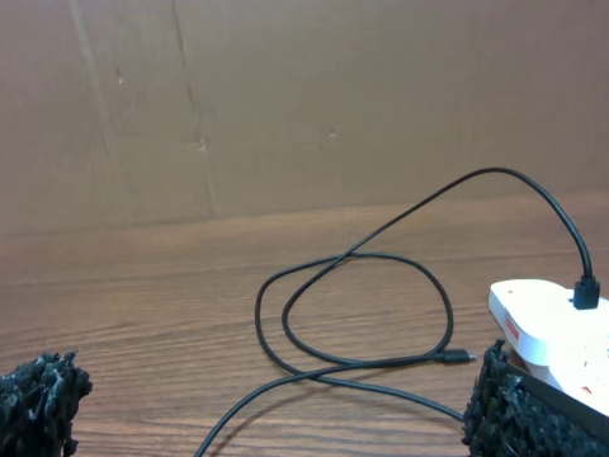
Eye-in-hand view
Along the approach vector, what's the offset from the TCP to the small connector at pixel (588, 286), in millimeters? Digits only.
162
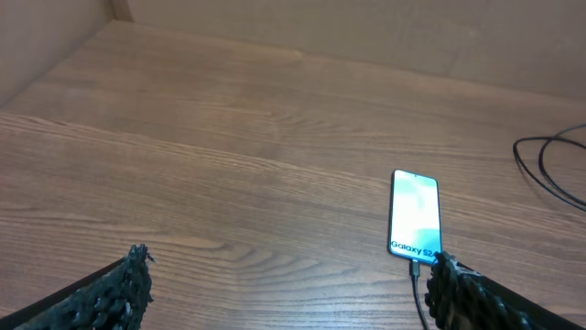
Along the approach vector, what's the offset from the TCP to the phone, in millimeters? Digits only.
308
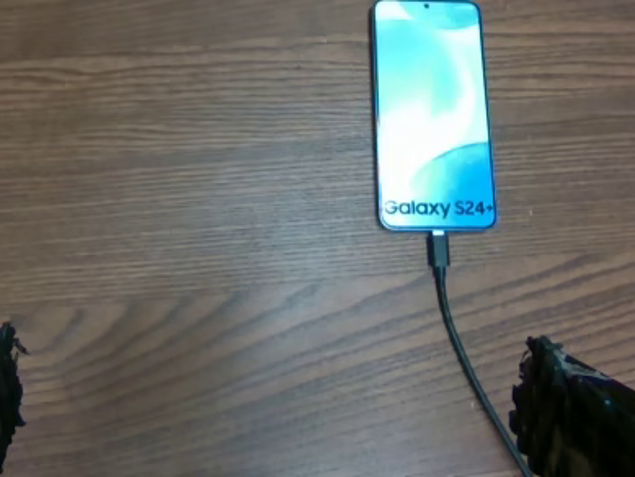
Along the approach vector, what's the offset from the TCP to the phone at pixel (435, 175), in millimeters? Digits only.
236
